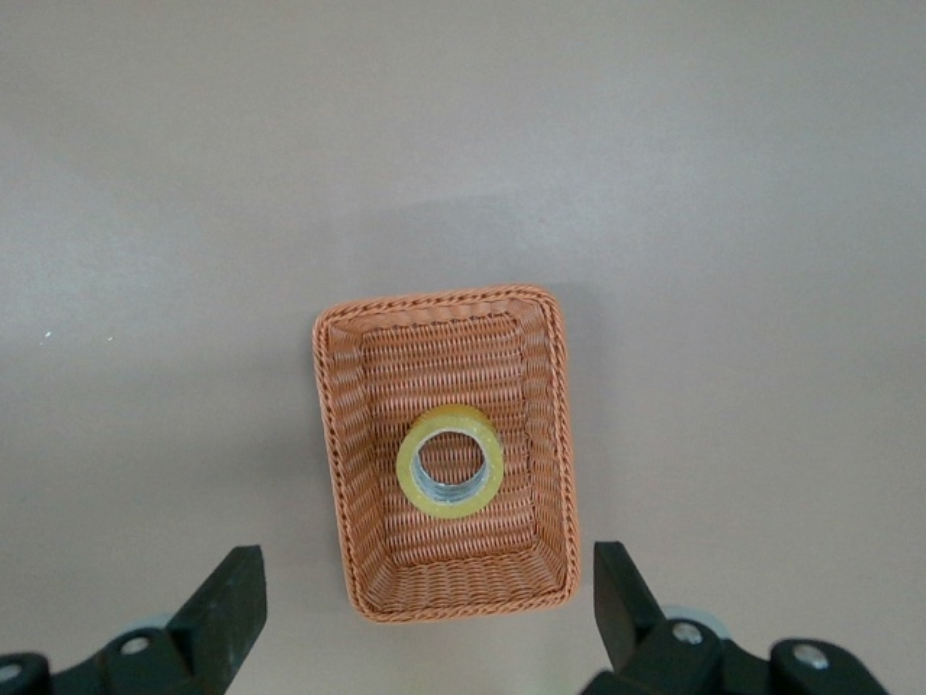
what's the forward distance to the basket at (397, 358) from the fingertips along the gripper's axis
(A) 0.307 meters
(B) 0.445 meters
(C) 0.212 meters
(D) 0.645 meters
B
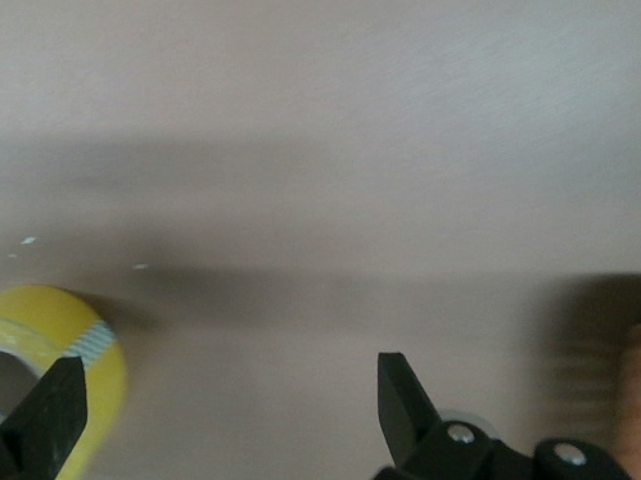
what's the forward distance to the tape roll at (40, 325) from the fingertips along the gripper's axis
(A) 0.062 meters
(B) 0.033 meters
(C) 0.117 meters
A
